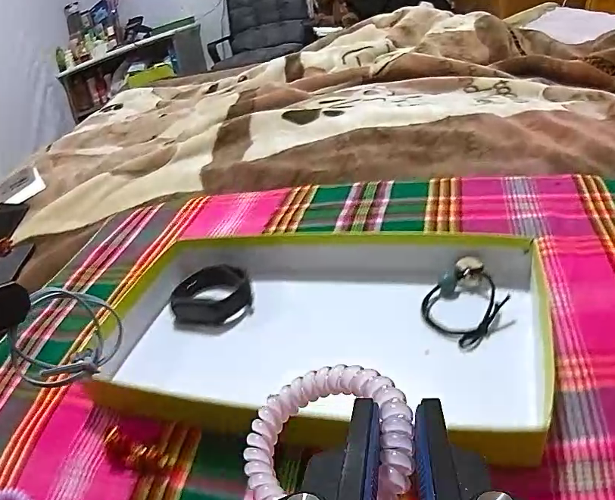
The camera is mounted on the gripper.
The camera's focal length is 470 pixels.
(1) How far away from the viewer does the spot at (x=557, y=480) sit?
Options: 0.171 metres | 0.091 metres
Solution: 0.171 metres
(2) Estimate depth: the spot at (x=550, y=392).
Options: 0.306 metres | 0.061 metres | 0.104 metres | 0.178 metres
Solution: 0.178 metres
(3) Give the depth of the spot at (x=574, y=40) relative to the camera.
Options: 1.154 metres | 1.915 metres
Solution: 1.154 metres
